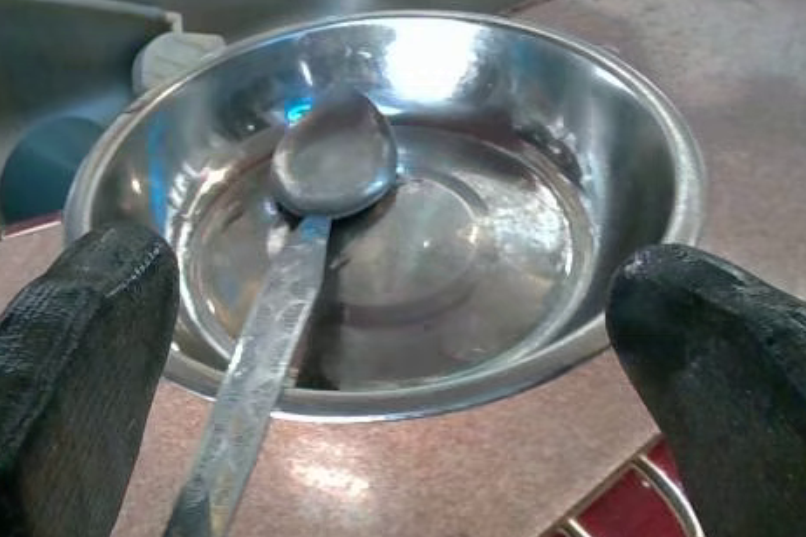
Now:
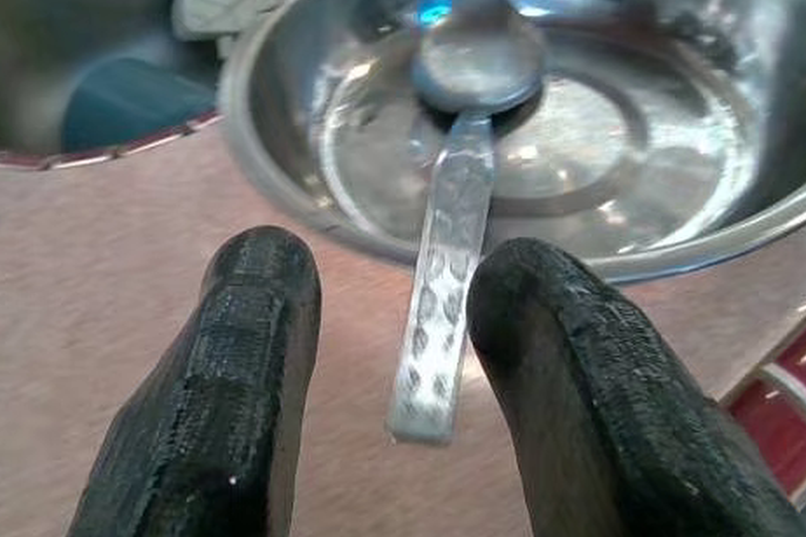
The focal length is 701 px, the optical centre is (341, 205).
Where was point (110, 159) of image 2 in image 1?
out of view
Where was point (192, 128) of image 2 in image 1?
hidden
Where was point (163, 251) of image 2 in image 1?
hidden
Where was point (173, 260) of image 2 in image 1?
hidden
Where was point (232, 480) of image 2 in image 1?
on the gripper
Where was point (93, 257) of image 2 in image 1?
out of view
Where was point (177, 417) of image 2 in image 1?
on the gripper
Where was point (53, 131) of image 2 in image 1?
out of view
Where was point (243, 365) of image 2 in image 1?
on the gripper
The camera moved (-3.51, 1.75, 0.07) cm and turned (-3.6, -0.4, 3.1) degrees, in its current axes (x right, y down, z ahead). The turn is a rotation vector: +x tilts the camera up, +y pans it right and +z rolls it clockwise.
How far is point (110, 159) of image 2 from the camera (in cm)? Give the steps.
Match in image 1: out of view, so can't triangulate
Estimated depth: about 21.0 cm
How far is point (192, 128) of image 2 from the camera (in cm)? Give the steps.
Match in image 1: hidden, so can't triangulate
Estimated depth: about 21.5 cm
